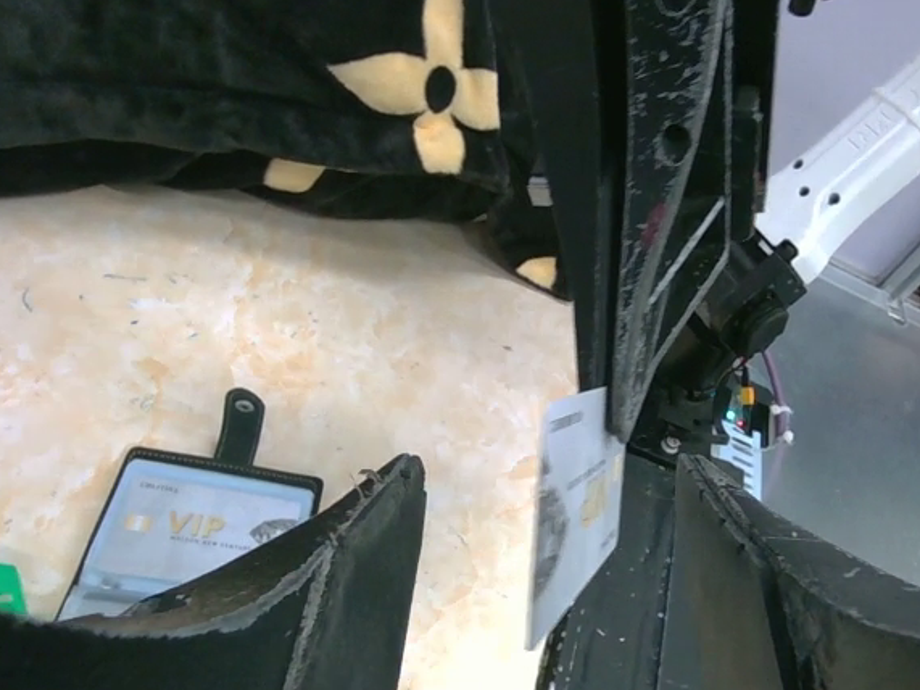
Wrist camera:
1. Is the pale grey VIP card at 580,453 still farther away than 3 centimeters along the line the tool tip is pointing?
no
